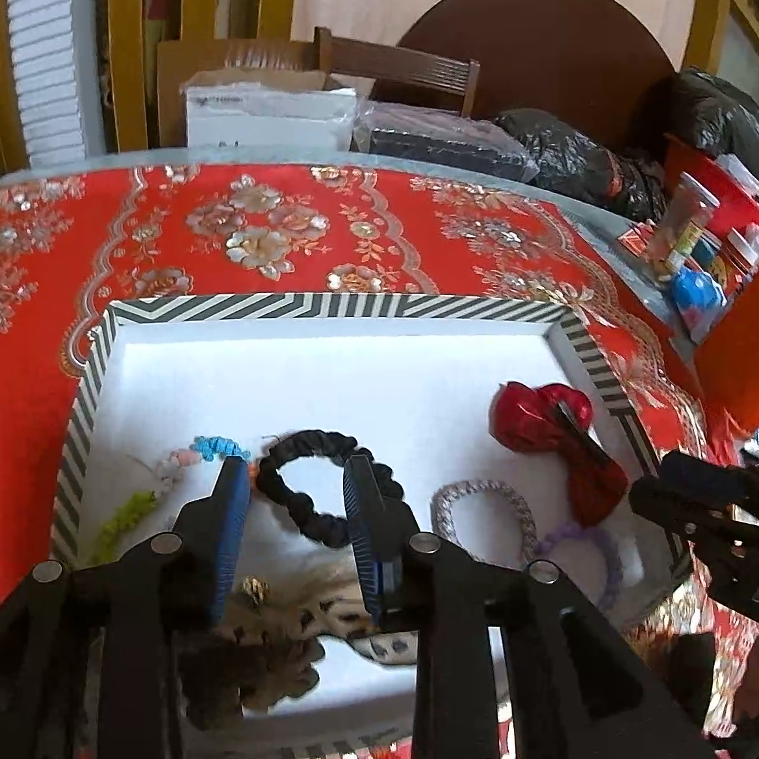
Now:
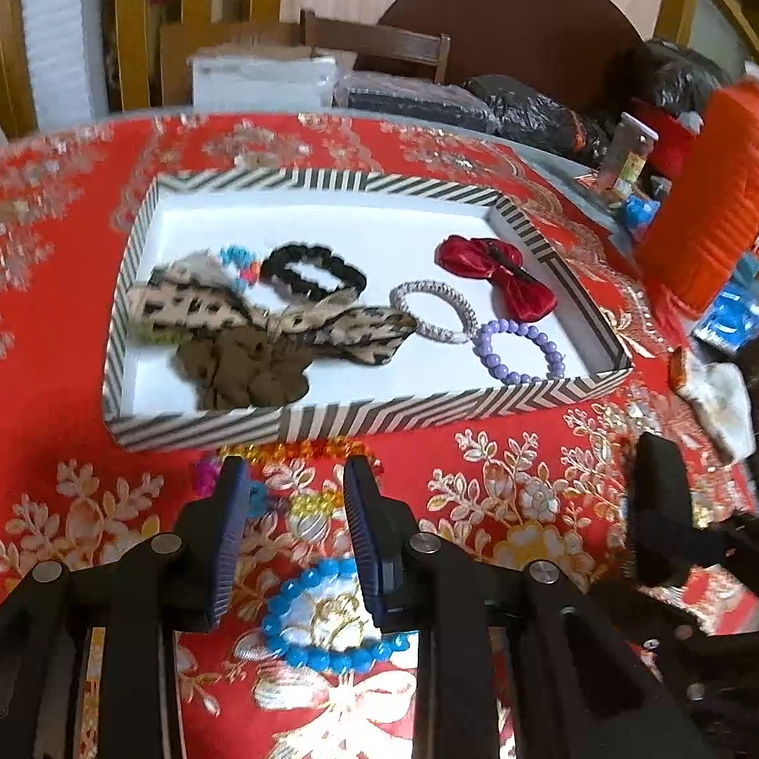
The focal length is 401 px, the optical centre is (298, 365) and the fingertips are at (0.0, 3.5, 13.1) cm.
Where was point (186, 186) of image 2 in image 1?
[154, 315]
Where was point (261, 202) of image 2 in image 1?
[260, 334]
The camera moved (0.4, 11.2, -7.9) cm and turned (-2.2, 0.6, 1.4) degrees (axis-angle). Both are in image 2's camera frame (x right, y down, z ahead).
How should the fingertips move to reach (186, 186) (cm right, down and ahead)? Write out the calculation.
Match in image 1: (154, 315)
Lens distortion: too large to triangulate
Depth by eye ≈ 30.0 cm
Right of the camera ≈ -9.3 cm
Down from the camera ≈ -14.8 cm
From the fingertips = (right, down, depth) - fingertips = (-9.3, -14.8, 30.0) - (0.0, 3.5, 13.1) = (-9.3, -18.3, 16.9) cm
Between the fingers? no
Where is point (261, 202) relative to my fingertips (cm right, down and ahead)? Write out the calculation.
Match in image 1: (260, 334)
Lens distortion: too large to triangulate
Depth by eye ≈ 32.3 cm
Right of the camera ≈ -3.2 cm
Down from the camera ≈ -14.0 cm
From the fingertips = (right, down, depth) - fingertips = (-3.2, -14.0, 32.3) - (0.0, 3.5, 13.1) = (-3.2, -17.5, 19.2) cm
Between the fingers? no
